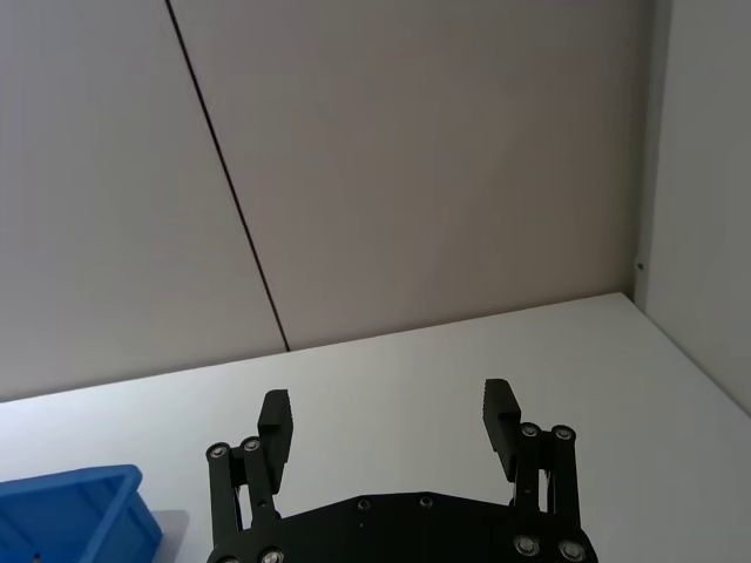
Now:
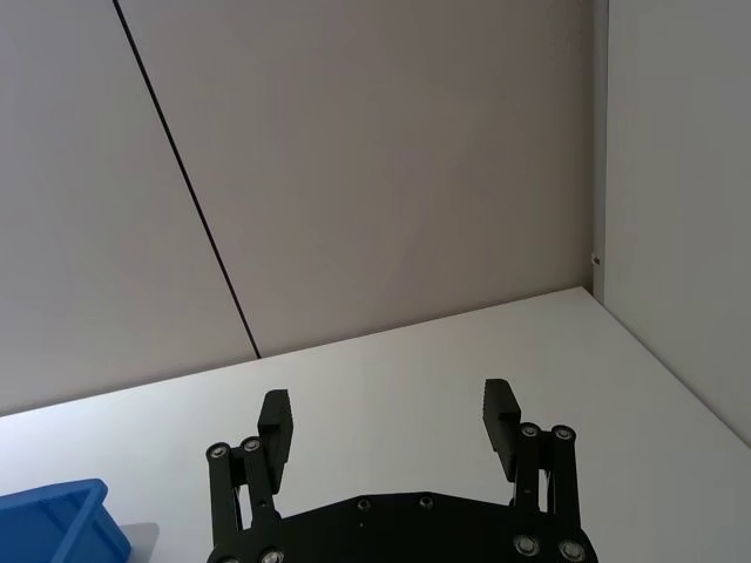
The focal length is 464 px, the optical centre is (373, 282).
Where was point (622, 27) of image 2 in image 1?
[684, 21]
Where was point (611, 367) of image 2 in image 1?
[652, 378]
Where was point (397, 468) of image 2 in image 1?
[426, 471]
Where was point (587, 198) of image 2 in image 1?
[632, 201]
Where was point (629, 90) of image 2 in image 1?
[687, 89]
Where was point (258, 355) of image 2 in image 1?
[288, 348]
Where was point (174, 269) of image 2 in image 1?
[208, 259]
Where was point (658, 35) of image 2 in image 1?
[726, 30]
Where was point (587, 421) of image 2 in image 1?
[625, 433]
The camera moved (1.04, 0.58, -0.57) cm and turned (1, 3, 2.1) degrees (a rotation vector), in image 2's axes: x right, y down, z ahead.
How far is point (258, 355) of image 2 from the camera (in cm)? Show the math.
In image 1: (288, 348)
Lens distortion: small
With the camera's turn undone = (288, 348) rotated by (-1, -3, -2.1) degrees = (265, 361)
Shift in x = 265 - 258 = 7 px, too small to triangulate
Depth ~ 59.4 cm
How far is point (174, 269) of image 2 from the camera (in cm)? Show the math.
In image 1: (208, 259)
Lens distortion: small
With the camera's turn undone = (208, 259) rotated by (-1, -3, -2.1) degrees = (180, 273)
Shift in x = 180 - 174 = 6 px, too small to triangulate
Depth ~ 53.0 cm
